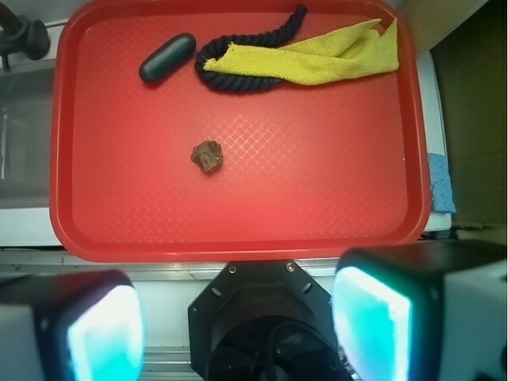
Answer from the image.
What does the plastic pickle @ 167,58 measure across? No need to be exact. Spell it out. three centimetres
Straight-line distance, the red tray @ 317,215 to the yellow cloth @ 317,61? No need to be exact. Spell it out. seventeen centimetres
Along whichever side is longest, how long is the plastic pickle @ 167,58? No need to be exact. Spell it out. seven centimetres
